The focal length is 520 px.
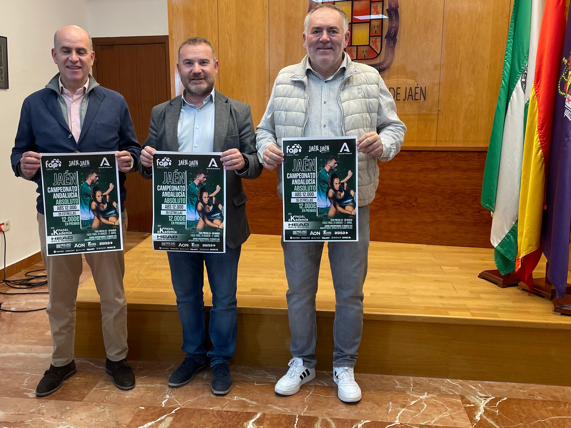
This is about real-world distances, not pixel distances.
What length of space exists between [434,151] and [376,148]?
6.48 feet

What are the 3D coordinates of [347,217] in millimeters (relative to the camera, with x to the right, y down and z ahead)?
(239, 13, 2022)

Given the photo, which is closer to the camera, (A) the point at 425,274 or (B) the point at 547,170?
(B) the point at 547,170

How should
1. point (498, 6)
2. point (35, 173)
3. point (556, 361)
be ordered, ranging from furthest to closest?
point (498, 6)
point (556, 361)
point (35, 173)

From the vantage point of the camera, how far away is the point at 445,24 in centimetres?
394

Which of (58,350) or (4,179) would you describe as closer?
(58,350)

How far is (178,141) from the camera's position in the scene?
2126mm

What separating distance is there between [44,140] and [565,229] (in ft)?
7.71

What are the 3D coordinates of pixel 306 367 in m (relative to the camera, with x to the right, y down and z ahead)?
(0.09, 0.69, 2.33)

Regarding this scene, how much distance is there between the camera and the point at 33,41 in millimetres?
4392

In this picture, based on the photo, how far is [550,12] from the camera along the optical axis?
2.47m

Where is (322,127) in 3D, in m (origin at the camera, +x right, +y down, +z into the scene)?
(0.14, -0.34, 2.06)

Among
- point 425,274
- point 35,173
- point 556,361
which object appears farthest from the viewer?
point 425,274

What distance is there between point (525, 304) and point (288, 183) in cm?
143

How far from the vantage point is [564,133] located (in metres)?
2.45

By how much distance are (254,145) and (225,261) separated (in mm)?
506

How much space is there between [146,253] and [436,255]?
6.41ft

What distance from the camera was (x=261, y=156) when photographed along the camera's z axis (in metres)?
2.07

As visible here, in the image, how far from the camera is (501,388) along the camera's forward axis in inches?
94.5

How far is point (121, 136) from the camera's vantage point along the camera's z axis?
223 cm

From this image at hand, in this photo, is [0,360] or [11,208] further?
[11,208]

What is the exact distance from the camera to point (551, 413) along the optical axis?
2.21 metres

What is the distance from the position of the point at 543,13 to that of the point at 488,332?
1543 millimetres
